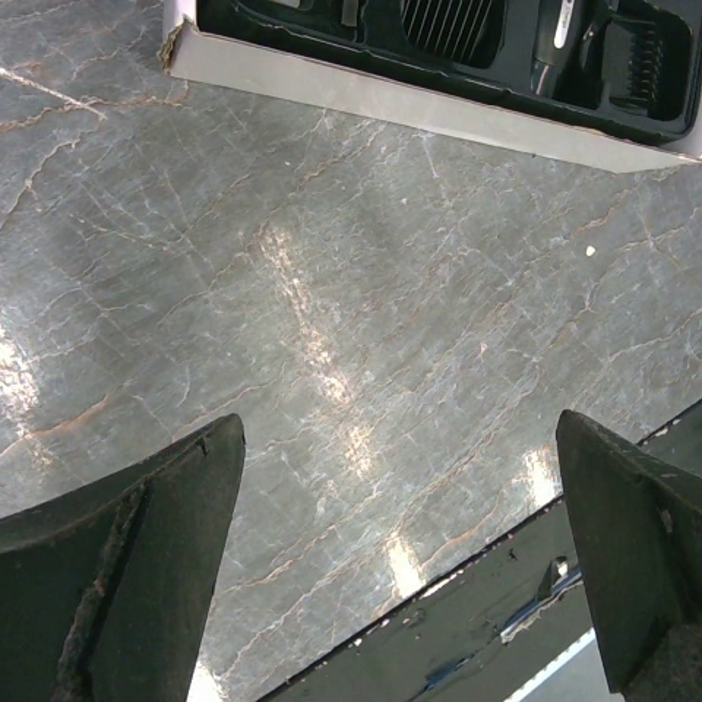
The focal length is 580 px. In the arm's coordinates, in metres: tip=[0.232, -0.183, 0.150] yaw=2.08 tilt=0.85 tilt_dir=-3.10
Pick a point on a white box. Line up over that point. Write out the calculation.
White box: at (195, 54)
Going straight down, the gripper lands at: (266, 353)
Error right in the image ~ -0.033 m
Error up in the image ~ 0.118 m
Image right, in the arm's axes = (cos(yaw), sin(yaw)) = (cos(2.08), sin(2.08)) = (-0.487, 0.873)
Image up, in the arm's axes = (-sin(yaw), cos(yaw)) = (-0.873, -0.487)
Move = error right * image right + error up * image up = -0.033 * (-0.487, 0.873) + 0.118 * (-0.873, -0.487) = (-0.087, -0.086) m
New position = tip + move = (0.232, -0.183) + (-0.087, -0.086) = (0.145, -0.269) m
Distance to move = sqrt((-0.087)**2 + (-0.086)**2) = 0.122 m
Already lined up (within 0.02 m)? 0.122 >= 0.02, so no
